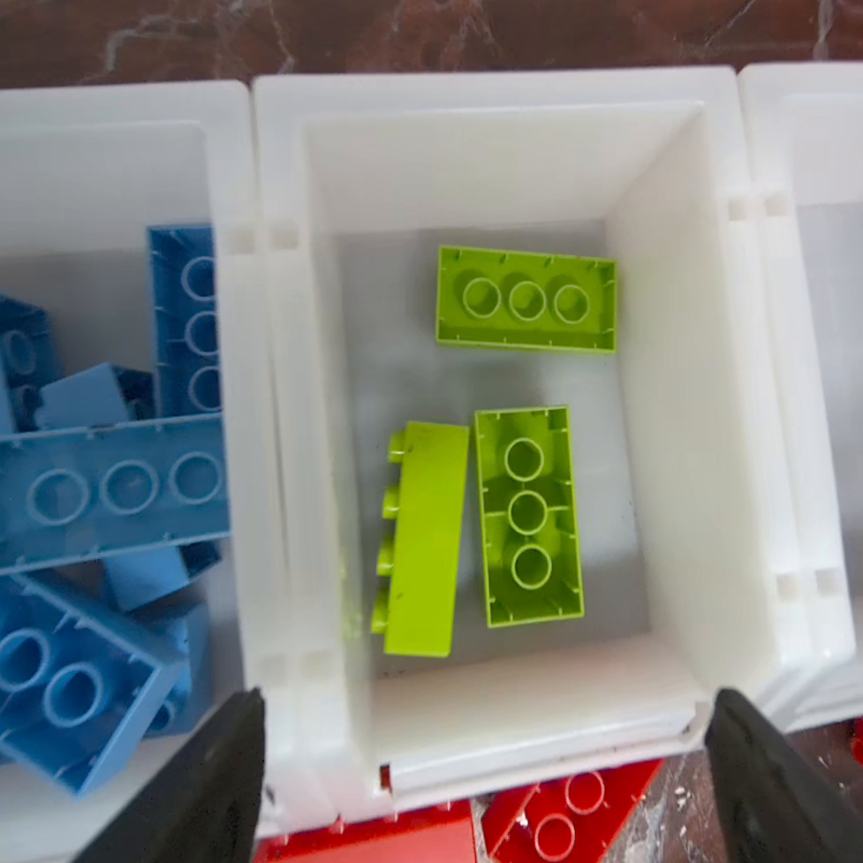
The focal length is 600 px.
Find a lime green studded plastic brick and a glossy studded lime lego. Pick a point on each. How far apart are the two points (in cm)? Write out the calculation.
Lime green studded plastic brick: at (516, 299), depth ≈ 20.7 cm
Glossy studded lime lego: at (427, 447), depth ≈ 17.7 cm
Gap in the image plane ≈ 5.3 cm
Depth gap = 20.7 − 17.7 = 3.0 cm
Total distance = √(gap in the image plane² + depth gap²) = √(5.3² + 3.0²) = 6.1 cm
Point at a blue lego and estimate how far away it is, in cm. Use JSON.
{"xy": [44, 671], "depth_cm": 14.8}
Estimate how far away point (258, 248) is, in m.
0.13
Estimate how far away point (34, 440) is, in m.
0.15
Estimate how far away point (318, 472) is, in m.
0.13
